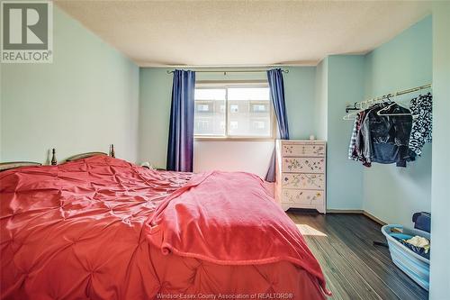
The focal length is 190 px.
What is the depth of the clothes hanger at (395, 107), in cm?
207.4
